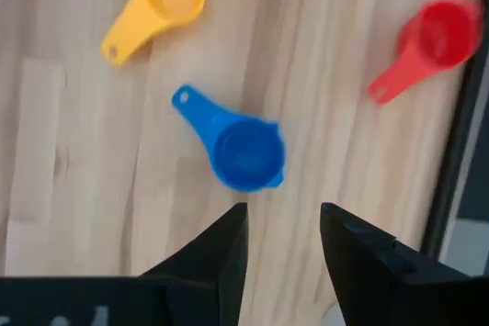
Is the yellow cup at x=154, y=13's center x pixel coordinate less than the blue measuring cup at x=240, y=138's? Yes.
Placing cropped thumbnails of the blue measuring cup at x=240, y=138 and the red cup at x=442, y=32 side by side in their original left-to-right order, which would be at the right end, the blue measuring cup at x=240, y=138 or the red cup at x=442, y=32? The red cup.
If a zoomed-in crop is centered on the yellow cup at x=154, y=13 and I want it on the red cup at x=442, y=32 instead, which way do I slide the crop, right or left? Right.
